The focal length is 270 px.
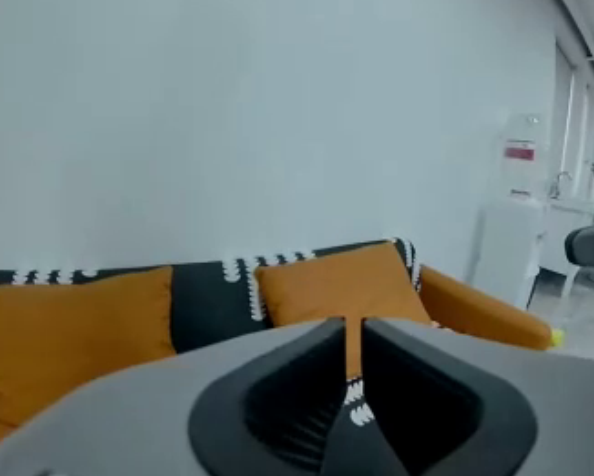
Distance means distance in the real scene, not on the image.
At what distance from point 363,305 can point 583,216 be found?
91.19 inches

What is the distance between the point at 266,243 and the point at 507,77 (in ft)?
6.013

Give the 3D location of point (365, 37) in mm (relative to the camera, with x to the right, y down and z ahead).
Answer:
(234, -748, 826)

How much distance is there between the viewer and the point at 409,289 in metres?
0.953

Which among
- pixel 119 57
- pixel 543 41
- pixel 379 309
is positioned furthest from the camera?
pixel 543 41

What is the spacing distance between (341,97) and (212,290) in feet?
2.515

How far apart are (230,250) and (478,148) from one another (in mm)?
1407

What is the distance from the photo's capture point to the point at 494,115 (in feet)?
4.200

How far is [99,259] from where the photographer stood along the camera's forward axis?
72.6cm

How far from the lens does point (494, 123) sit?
129.9 centimetres

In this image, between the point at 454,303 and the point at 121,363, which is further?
the point at 454,303

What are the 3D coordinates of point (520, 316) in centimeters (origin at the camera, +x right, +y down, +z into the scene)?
(74.2, 30.5, 75.1)

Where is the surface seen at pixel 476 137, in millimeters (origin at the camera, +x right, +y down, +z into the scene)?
(1001, -543, 1248)

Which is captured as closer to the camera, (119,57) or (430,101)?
(119,57)

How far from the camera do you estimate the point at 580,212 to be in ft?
5.174

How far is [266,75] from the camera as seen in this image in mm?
750

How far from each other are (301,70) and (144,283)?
79.4 centimetres

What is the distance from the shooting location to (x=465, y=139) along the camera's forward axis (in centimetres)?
120.9

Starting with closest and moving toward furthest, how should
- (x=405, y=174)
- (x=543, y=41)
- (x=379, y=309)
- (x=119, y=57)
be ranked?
(x=119, y=57)
(x=379, y=309)
(x=405, y=174)
(x=543, y=41)

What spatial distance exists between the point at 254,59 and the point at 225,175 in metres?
0.365

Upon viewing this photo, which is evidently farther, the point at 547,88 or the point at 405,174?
the point at 547,88

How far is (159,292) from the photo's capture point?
75.5 centimetres

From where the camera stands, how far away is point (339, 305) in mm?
836
